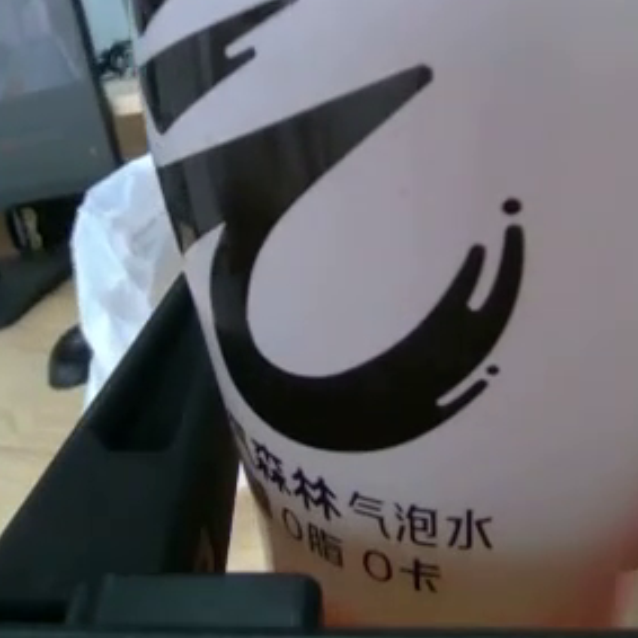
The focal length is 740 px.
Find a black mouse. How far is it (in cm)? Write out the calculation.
Position in the image: (61, 366)
Endpoints: (65, 388), (75, 326)
Size in pixels = √((75 − 65)² + (388 − 326)²) = 63 px
True size ≈ 5.1 cm
Distance = focal length × true size / size in pixels = 740 × 5.1 / 63 = 59.9 cm
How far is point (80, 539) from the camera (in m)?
0.071
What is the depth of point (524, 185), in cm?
6.0
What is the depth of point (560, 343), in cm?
6.7
